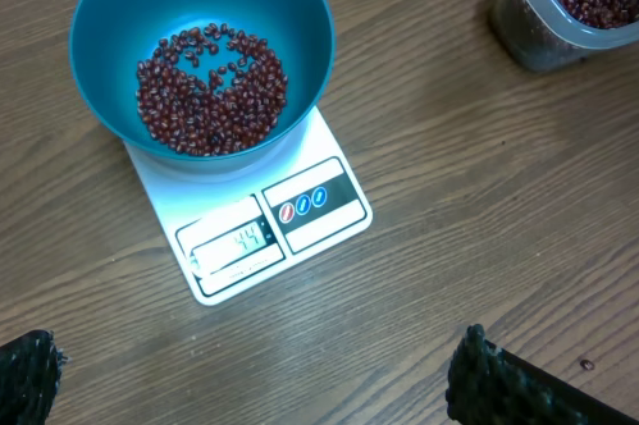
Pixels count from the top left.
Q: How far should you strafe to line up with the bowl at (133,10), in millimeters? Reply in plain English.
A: Seen from the wrist camera, the bowl at (133,10) is offset from the fingertips by 93mm left.
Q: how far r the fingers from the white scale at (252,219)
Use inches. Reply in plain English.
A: Measured at the fingertips, my distance to the white scale at (252,219) is 9in.
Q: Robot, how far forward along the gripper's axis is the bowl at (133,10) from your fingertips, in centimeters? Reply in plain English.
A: The remaining forward travel before the fingers are even with the bowl at (133,10) is 26cm.
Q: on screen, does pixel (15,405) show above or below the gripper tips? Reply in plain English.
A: Pixel (15,405) appears below the gripper tips in the picture.
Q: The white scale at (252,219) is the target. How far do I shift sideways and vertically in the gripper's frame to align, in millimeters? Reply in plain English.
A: In the gripper frame, pointing the fingers straight at the white scale at (252,219) calls for a shift of 7mm left and 75mm down.
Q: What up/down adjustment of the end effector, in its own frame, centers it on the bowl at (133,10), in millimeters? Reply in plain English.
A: For the arm to point straight at the bowl at (133,10), its up/down shift in the end effector's frame is 69mm up.
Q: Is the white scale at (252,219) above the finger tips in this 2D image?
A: Yes.
